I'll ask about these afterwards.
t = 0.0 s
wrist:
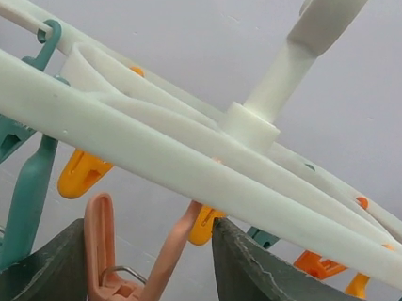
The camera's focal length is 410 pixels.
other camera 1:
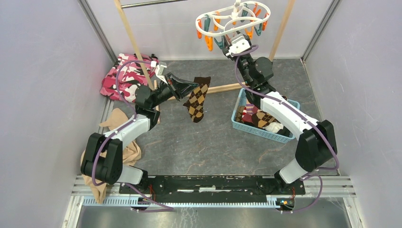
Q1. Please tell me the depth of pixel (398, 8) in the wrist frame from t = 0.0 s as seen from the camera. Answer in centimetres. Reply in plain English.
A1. From where the picture was taken, pixel (398, 8) in the wrist frame from t = 0.0 s is about 43.1 cm away.

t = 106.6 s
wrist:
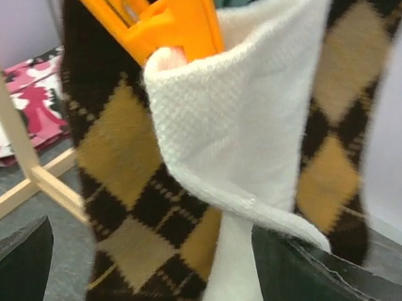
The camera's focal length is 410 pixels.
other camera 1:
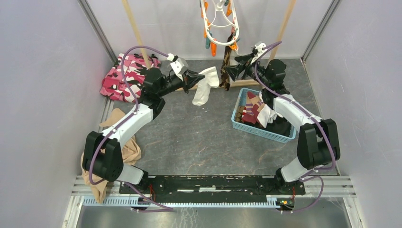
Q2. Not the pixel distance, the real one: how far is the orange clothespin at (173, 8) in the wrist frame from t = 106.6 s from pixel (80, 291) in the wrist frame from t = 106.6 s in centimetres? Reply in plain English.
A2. The distance from the orange clothespin at (173, 8) in the wrist frame from t = 106.6 s to pixel (80, 291) in the wrist frame from t = 106.6 s is 42.4 cm.

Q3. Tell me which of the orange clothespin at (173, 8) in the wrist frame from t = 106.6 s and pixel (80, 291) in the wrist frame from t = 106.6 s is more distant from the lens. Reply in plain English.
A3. For the orange clothespin at (173, 8) in the wrist frame from t = 106.6 s versus pixel (80, 291) in the wrist frame from t = 106.6 s, the deeper object is pixel (80, 291) in the wrist frame from t = 106.6 s.

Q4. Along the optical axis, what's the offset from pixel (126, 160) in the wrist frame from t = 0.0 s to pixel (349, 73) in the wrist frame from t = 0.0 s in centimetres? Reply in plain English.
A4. From the viewpoint, pixel (349, 73) in the wrist frame from t = 0.0 s is farther than pixel (126, 160) in the wrist frame from t = 0.0 s by approximately 34.4 cm.

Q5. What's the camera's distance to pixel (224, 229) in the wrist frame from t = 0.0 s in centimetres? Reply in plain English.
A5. The camera is separated from pixel (224, 229) in the wrist frame from t = 0.0 s by 12.8 cm.

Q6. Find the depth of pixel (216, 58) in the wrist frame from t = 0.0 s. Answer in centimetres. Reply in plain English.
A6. The depth at pixel (216, 58) in the wrist frame from t = 0.0 s is 45.9 cm.

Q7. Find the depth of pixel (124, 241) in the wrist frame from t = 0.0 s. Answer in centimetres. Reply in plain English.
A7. Pixel (124, 241) in the wrist frame from t = 0.0 s is at a depth of 50.9 cm.

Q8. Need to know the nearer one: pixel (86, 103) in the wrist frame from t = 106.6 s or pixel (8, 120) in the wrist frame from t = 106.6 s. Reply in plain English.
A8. Weighing pixel (86, 103) in the wrist frame from t = 106.6 s against pixel (8, 120) in the wrist frame from t = 106.6 s for camera distance, the nearer is pixel (86, 103) in the wrist frame from t = 106.6 s.

